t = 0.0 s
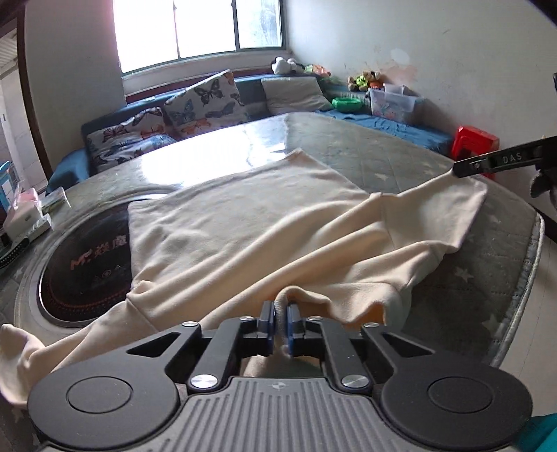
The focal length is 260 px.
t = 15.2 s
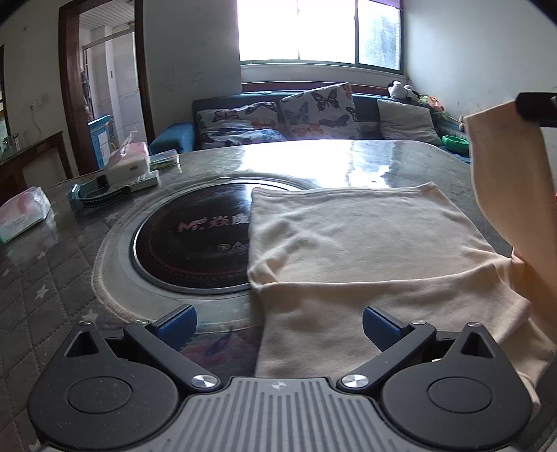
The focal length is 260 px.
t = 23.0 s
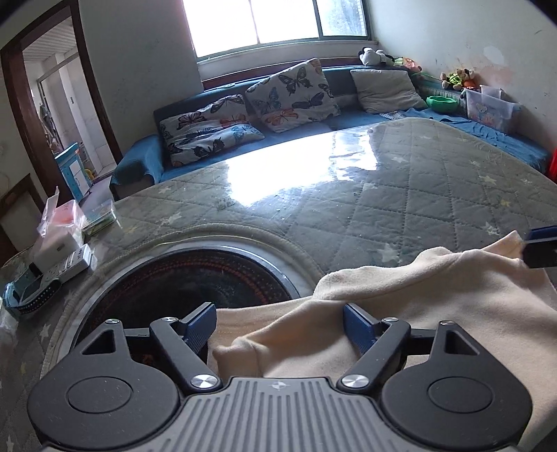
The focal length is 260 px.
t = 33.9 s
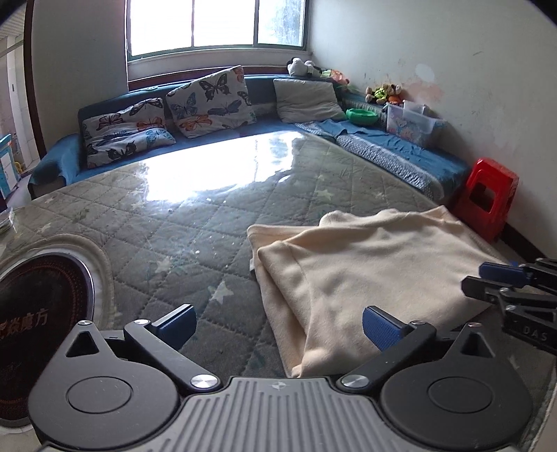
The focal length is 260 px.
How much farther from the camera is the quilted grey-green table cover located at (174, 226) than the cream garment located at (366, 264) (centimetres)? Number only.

6

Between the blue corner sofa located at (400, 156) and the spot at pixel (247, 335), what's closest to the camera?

spot at pixel (247, 335)

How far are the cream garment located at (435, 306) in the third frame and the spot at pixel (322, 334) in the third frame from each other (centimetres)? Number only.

7

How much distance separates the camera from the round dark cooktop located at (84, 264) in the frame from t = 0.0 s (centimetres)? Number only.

25

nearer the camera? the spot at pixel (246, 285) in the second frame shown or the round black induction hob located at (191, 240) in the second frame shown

spot at pixel (246, 285) in the second frame shown

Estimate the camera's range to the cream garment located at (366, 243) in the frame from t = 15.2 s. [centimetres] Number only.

25

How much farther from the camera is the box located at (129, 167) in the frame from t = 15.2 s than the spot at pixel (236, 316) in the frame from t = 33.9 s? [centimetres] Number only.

20

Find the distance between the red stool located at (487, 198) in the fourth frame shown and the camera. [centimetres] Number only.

126

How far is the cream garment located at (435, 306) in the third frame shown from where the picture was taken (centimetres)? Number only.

14

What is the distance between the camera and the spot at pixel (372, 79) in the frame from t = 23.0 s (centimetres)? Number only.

169

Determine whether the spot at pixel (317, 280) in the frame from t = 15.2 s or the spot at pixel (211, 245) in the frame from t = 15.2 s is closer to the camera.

spot at pixel (317, 280) in the frame from t = 15.2 s

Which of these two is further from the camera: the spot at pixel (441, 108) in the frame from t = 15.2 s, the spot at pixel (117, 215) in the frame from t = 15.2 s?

spot at pixel (441, 108) in the frame from t = 15.2 s

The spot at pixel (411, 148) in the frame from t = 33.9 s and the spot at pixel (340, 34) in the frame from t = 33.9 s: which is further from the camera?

spot at pixel (340, 34) in the frame from t = 33.9 s

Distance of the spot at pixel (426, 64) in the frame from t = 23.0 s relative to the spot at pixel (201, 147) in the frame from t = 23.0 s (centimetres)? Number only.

224

